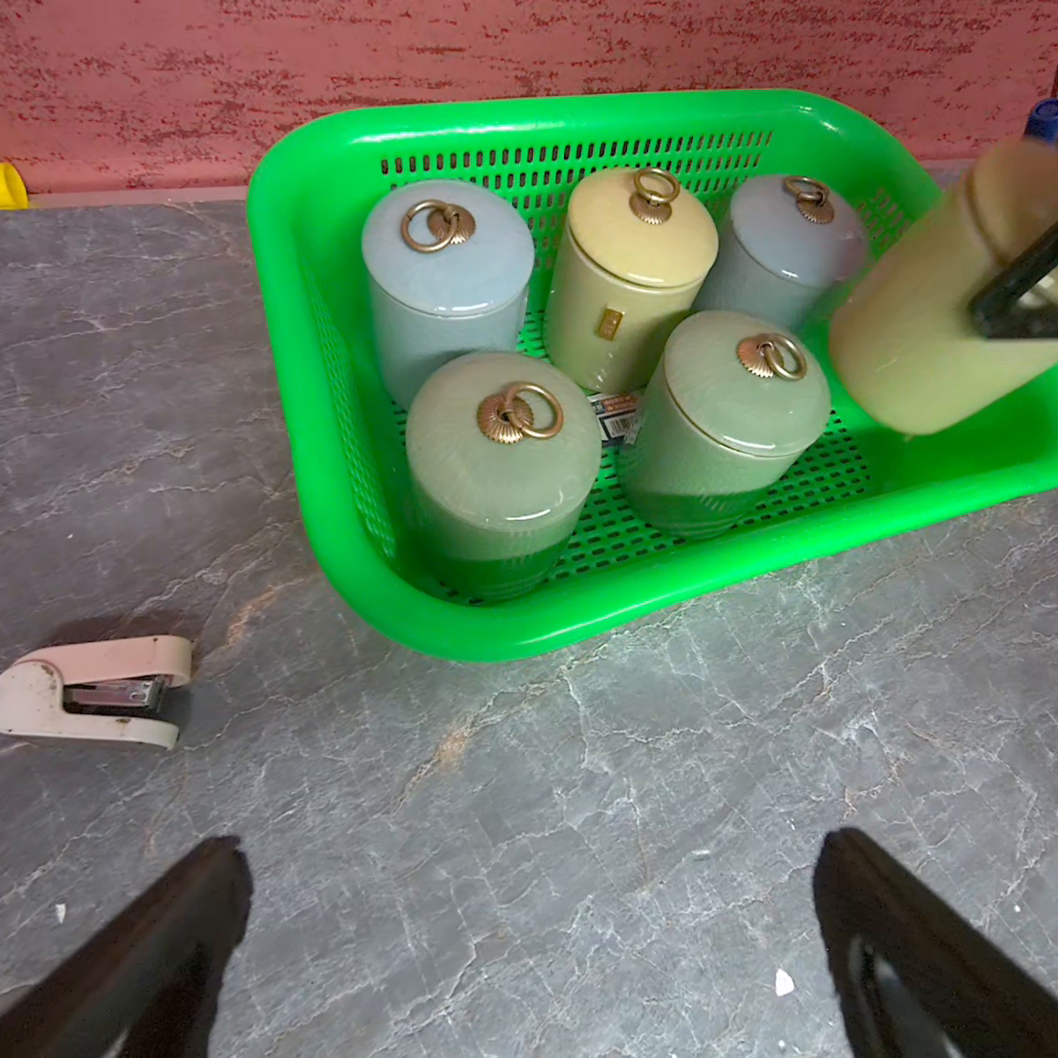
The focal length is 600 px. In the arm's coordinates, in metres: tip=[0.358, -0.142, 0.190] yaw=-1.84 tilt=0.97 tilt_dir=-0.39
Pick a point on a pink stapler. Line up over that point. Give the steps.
Pink stapler: pixel (85, 696)
Spot straight below the gripper: (463, 863)
Gap right in the picture ≈ -0.154 m
Gap up in the picture ≈ 0.055 m
Picture right, in the arm's axes = (cos(yaw), sin(yaw)) = (cos(-1.84), sin(-1.84)) = (-0.266, -0.964)
Picture up, in the arm's axes = (-sin(yaw), cos(yaw)) = (0.964, -0.266)
Move = gap right × picture right + gap up × picture up = -0.154 × (-0.266, -0.964) + 0.055 × (0.964, -0.266) = (0.094, 0.134) m
New position = tip + move = (0.358, -0.142) + (0.094, 0.134) = (0.452, -0.008) m
Distance to move = √(0.094² + 0.134²) = 0.164 m
Lined up already (within 0.02 m)? 0.164 ≥ 0.02, so no
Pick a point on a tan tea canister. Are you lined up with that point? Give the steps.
Tan tea canister: pixel (910, 338)
Spot straight below the gripper: (463, 863)
Gap right in the picture ≈ 0.172 m
Gap up in the picture ≈ 0.181 m
Picture right, in the arm's axes = (cos(yaw), sin(yaw)) = (cos(-1.84), sin(-1.84)) = (-0.266, -0.964)
Picture up, in the arm's axes = (-sin(yaw), cos(yaw)) = (0.964, -0.266)
Move = gap right × picture right + gap up × picture up = 0.172 × (-0.266, -0.964) + 0.181 × (0.964, -0.266) = (0.129, -0.214) m
New position = tip + move = (0.358, -0.142) + (0.129, -0.214) = (0.487, -0.356) m
Distance to move = √(0.129² + (-0.214)²) = 0.250 m
Lined up (within 0.02 m)? 0.250 ≥ 0.02, so no
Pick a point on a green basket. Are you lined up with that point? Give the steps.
Green basket: pixel (279, 347)
Spot straight below the gripper: (463, 863)
Gap right in the picture ≈ -0.084 m
Gap up in the picture ≈ 0.164 m
Picture right, in the arm's axes = (cos(yaw), sin(yaw)) = (cos(-1.84), sin(-1.84)) = (-0.266, -0.964)
Picture up, in the arm's axes = (-sin(yaw), cos(yaw)) = (0.964, -0.266)
Move = gap right × picture right + gap up × picture up = -0.084 × (-0.266, -0.964) + 0.164 × (0.964, -0.266) = (0.180, 0.037) m
New position = tip + move = (0.358, -0.142) + (0.180, 0.037) = (0.538, -0.105) m
Distance to move = √(0.180² + 0.037²) = 0.184 m
Lined up (within 0.02 m)? 0.184 ≥ 0.02, so no
